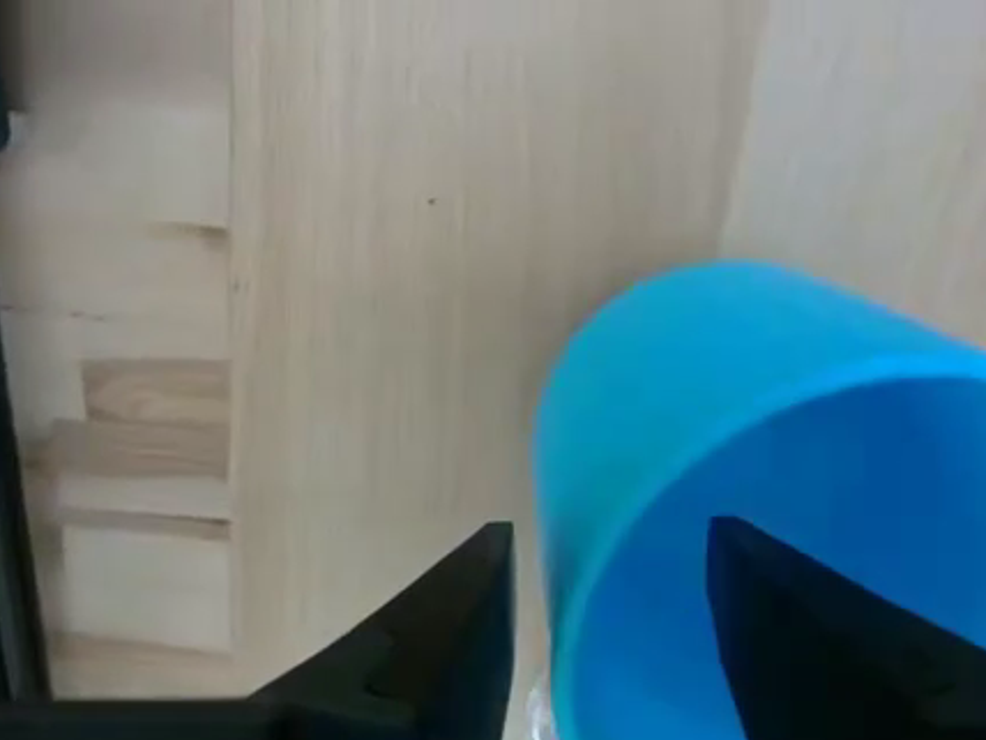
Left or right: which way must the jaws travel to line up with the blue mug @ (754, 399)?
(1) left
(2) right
2
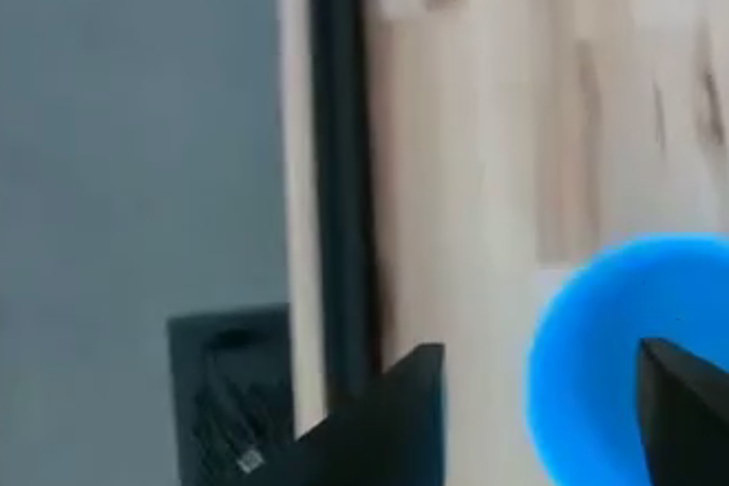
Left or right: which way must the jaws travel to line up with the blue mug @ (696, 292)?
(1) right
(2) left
1
